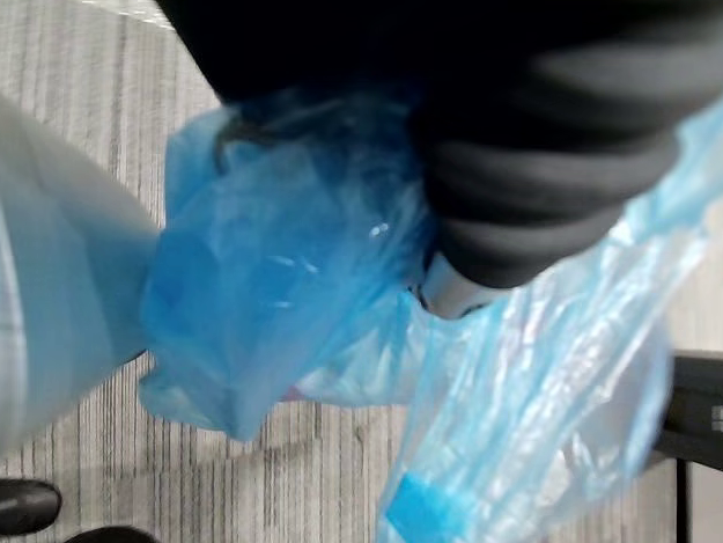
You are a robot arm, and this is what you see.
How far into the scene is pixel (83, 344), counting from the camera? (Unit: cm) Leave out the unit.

14.4

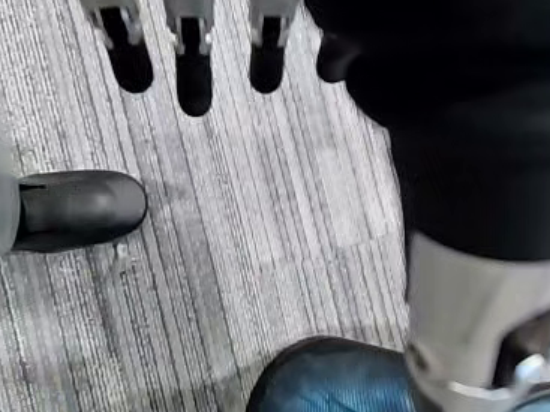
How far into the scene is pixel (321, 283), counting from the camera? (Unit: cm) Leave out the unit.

46.6

